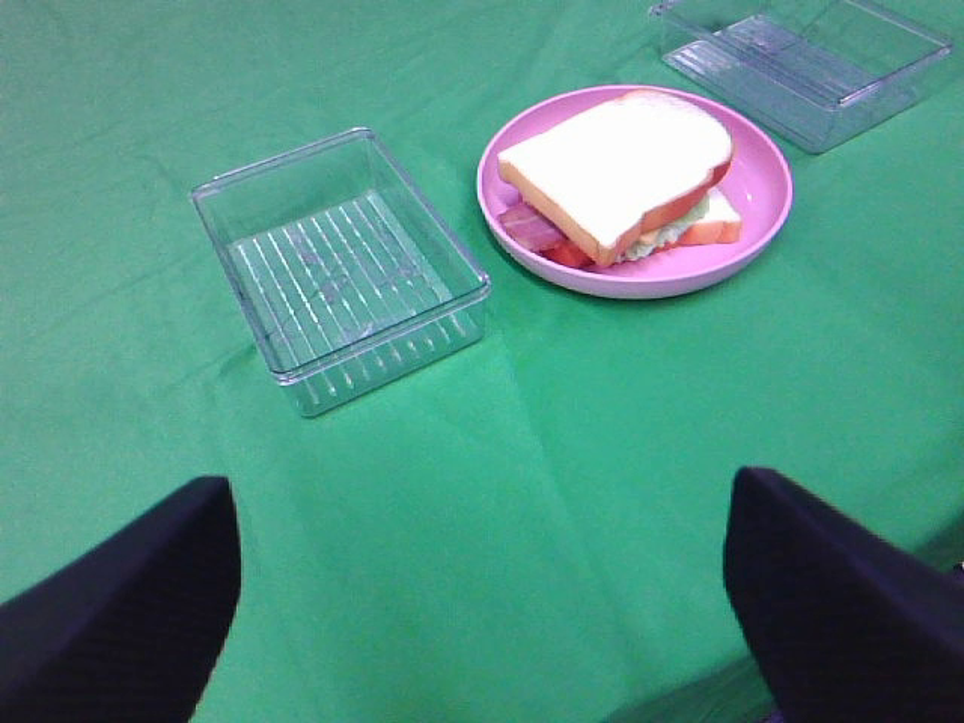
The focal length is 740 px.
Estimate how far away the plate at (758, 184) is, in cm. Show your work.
Real span ≈ 20.8 cm
Edge pixels: (476, 191), (791, 191)
Span in pixels = 791 - 476 = 315 px
Depth = focal length × real span / span in pixels = 740 × 20.8 / 315 = 48.9 cm
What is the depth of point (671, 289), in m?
0.460
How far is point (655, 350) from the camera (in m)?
0.452
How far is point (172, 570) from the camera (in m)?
0.096
